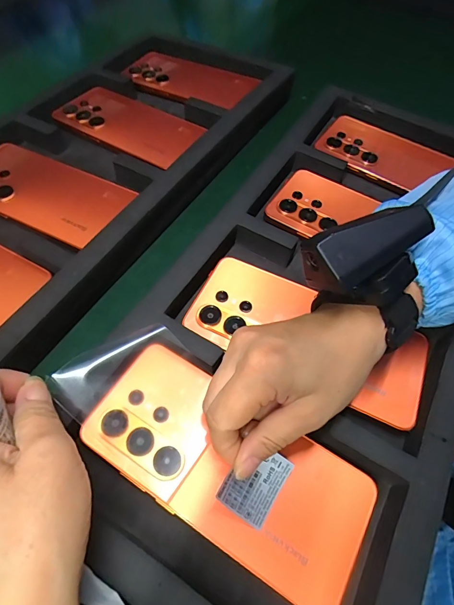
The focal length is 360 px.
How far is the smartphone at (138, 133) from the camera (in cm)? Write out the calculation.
Edge pixels: (52, 113), (206, 130)
Real size parallel to the image plane ≈ 16.7 cm
Size in the image = sqrt((206 - 52)^2 + (130 - 113)^2) = 155 px
Depth = focal length * real size / size in the image = 360 * 16.7 / 155 = 38.8 cm
